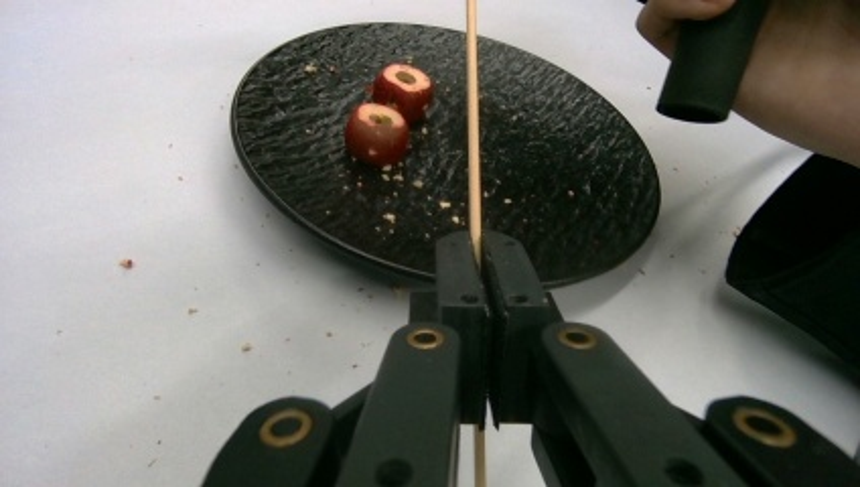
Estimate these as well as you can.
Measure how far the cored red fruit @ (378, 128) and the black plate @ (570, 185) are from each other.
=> 10 cm
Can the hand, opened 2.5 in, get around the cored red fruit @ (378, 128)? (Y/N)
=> Y
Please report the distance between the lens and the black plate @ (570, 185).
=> 22 cm
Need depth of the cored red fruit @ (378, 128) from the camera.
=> 19 cm
